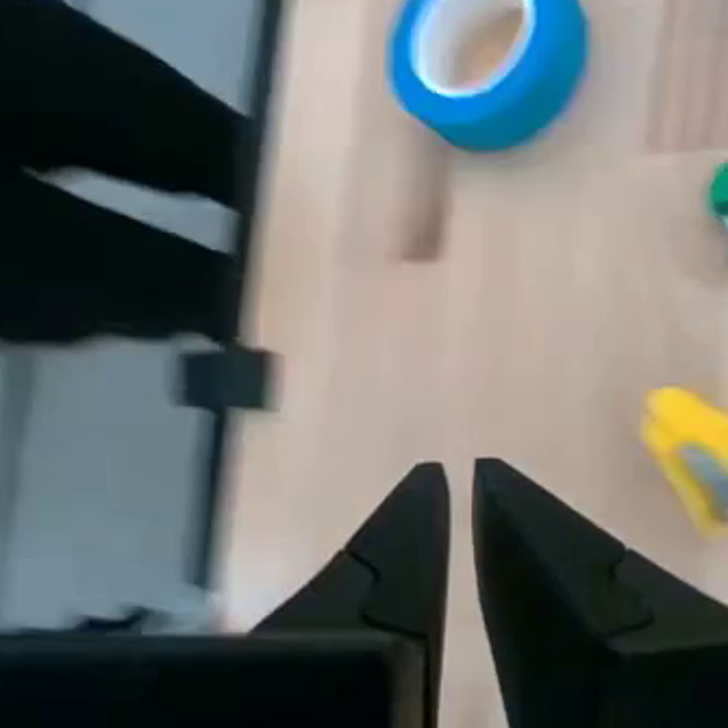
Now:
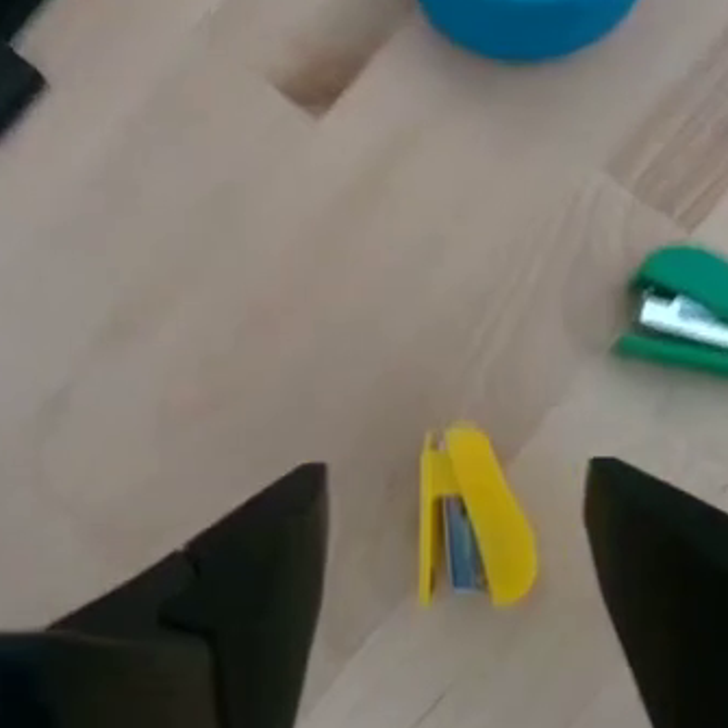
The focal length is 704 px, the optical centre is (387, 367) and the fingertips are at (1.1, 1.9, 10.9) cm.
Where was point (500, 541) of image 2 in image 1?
out of view
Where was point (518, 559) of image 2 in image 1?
out of view
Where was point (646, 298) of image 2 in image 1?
out of view
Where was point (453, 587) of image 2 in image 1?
[727, 510]
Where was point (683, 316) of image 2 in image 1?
out of view
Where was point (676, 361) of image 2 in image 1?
out of view
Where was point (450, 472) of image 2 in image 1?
[668, 428]
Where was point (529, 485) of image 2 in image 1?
out of view
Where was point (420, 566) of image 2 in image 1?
[693, 508]
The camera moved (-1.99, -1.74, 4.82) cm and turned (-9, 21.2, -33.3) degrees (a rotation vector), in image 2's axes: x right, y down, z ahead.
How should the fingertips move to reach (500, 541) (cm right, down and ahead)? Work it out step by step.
Match in image 1: out of view, so can't triangulate
Depth by eye ≈ 15.0 cm
Right of the camera = (x − centre x) × depth ÷ focal length = (500 − 387) × 15.0 ÷ 704 = 2.4 cm
Down from the camera = (y − centre y) × depth ÷ focal length = (541 − 367) × 15.0 ÷ 704 = 3.7 cm
Offset = (right, down, depth) − fingertips = (2.4, 3.7, 15.0) − (1.1, 1.9, 10.9) = (1.3, 1.8, 4.1) cm
Between the fingers? no
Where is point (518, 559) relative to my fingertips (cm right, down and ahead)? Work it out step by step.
Match in image 1: out of view, so can't triangulate
Depth by eye ≈ 15.0 cm
Right of the camera = (x − centre x) × depth ÷ focal length = (518 − 387) × 15.0 ÷ 704 = 2.8 cm
Down from the camera = (y − centre y) × depth ÷ focal length = (559 − 367) × 15.0 ÷ 704 = 4.1 cm
Offset = (right, down, depth) − fingertips = (2.8, 4.1, 15.0) − (1.1, 1.9, 10.9) = (1.7, 2.2, 4.1) cm
Between the fingers? no
